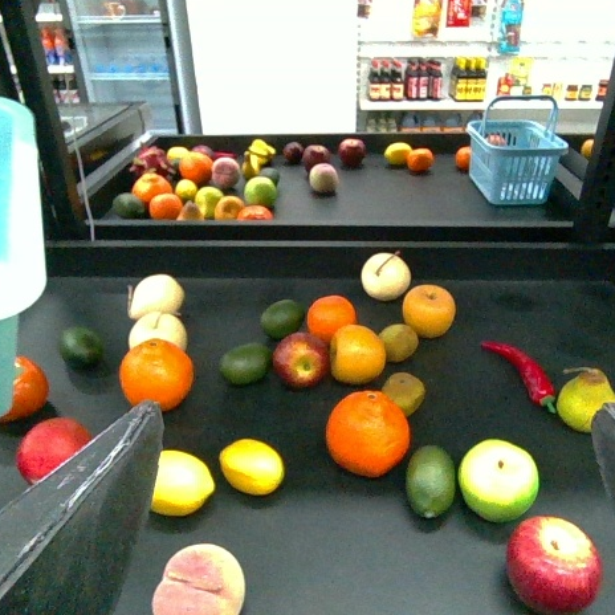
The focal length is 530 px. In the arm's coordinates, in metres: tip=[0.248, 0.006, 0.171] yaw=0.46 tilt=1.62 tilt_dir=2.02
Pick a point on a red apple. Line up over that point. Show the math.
Red apple: at (554, 562)
Where the gripper would land: below the picture
Gap right in the picture ≈ 0.175 m
Gap up in the picture ≈ 0.220 m
Picture right, in the arm's axes = (cos(yaw), sin(yaw)) = (cos(0.46), sin(0.46)) = (0.896, 0.444)
Picture up, in the arm's axes = (-sin(yaw), cos(yaw)) = (-0.444, 0.896)
Move = gap right × picture right + gap up × picture up = 0.175 × (0.896, 0.444) + 0.220 × (-0.444, 0.896) = (0.059, 0.275) m
Target = tip + move = (0.248, 0.006) + (0.059, 0.275) = (0.307, 0.281) m
Distance to move = √(0.059² + 0.275²) = 0.281 m
Lined up to begin with (within 0.02 m)? 0.281 ≥ 0.02, so no
